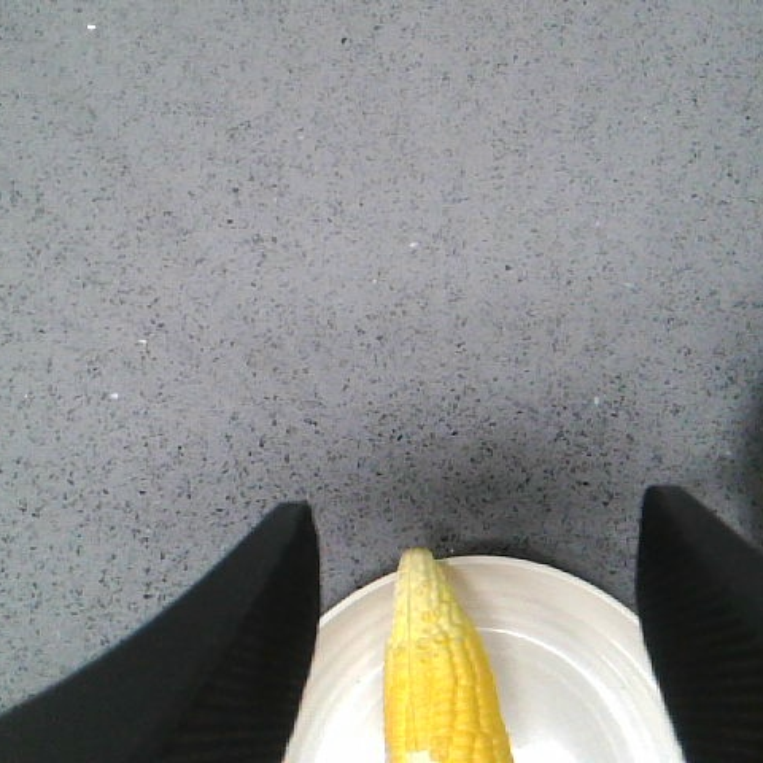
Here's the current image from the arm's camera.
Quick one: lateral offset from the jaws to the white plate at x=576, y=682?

Right by 4.5 cm

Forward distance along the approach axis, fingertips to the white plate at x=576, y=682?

15.3 cm

